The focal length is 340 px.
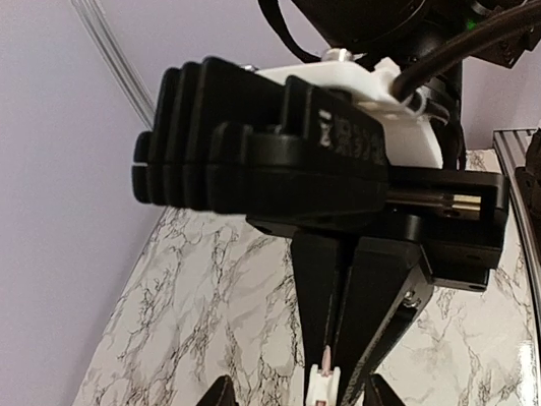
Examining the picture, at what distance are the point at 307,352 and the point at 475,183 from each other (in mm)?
82

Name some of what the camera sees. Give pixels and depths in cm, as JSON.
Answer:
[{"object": "white slider", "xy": [320, 386], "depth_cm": 10.4}]

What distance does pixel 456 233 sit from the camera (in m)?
0.107

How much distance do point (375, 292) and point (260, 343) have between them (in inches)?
15.50

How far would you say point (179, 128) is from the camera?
1.98 inches

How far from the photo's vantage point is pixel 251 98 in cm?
5.4

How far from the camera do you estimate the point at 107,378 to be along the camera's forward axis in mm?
500

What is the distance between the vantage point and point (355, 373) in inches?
4.28

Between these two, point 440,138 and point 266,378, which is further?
point 266,378

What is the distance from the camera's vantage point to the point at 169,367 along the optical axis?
1.564 feet

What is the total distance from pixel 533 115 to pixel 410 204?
63.3 cm

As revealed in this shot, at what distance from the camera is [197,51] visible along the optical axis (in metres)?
0.630

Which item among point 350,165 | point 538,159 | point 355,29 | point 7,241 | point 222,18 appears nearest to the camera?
point 350,165

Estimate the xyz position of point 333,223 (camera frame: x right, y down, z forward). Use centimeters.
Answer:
(2.1, 0.7, 11.4)

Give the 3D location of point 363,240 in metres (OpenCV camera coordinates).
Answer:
(0.030, 0.012, 0.108)

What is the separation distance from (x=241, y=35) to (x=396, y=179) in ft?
1.861

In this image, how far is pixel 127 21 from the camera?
2.004 ft

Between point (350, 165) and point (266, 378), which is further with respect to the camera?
point (266, 378)
